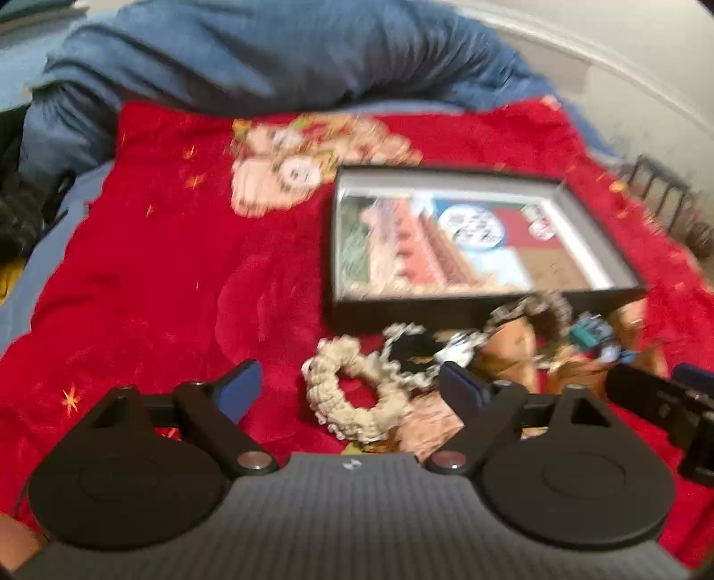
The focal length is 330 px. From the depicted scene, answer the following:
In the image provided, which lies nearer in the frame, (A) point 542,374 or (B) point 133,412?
(B) point 133,412

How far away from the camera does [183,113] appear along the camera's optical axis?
0.505 metres

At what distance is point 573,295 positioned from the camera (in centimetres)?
23.6

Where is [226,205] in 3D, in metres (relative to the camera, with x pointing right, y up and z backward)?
(-0.151, 0.093, -0.368)

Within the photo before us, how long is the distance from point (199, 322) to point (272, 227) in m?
0.142

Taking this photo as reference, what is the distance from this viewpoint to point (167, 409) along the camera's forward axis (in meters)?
0.084

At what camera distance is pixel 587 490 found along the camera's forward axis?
0.134 feet

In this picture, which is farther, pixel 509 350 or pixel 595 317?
pixel 595 317

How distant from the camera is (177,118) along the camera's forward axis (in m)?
0.497

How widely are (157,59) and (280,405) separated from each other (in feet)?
2.017

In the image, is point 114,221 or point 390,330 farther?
point 114,221

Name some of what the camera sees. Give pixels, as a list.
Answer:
- cream scrunchie (353, 393)

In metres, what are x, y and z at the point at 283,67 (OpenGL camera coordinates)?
(-0.135, 0.419, -0.537)

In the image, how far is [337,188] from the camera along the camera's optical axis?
1.140ft

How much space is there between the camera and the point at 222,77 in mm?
503

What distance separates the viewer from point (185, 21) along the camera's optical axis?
423 millimetres

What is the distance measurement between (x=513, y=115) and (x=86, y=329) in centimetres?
83.6

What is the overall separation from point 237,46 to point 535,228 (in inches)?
23.47
